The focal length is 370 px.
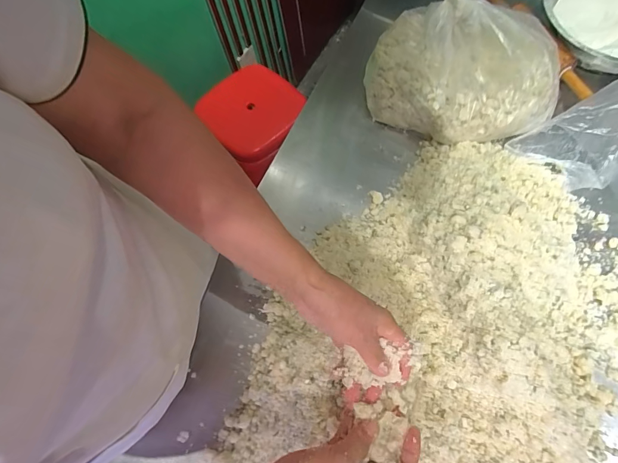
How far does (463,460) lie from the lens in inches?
17.01

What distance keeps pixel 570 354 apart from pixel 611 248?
0.644 ft

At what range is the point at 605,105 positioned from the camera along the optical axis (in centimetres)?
54.9

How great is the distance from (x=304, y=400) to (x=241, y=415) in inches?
4.31

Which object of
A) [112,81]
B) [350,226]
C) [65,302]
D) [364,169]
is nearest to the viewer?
[65,302]

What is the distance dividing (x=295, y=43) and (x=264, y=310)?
1.336 meters

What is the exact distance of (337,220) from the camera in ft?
2.035

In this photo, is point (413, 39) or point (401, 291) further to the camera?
point (413, 39)

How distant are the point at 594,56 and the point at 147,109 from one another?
0.735 meters

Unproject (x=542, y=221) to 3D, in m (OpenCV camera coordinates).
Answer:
(0.362, -0.015, 0.536)

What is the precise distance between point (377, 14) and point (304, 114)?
125.4 cm

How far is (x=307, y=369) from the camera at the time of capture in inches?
18.35

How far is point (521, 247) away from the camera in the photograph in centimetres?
49.2

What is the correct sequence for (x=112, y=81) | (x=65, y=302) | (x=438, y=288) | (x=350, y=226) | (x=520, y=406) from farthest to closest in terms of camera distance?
(x=350, y=226) → (x=438, y=288) → (x=520, y=406) → (x=112, y=81) → (x=65, y=302)

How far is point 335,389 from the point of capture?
459 mm

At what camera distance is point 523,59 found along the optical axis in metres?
0.572

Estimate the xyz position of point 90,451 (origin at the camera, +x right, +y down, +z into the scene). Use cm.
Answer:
(-20.3, 20.9, 36.7)

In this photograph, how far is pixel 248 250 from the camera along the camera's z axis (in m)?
0.355

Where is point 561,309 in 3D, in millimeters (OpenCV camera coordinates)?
(364, 113, 490)

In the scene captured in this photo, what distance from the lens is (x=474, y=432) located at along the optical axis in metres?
0.442

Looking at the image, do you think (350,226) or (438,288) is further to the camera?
(350,226)

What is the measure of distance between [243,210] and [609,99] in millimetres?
607

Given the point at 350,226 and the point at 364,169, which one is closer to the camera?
the point at 350,226
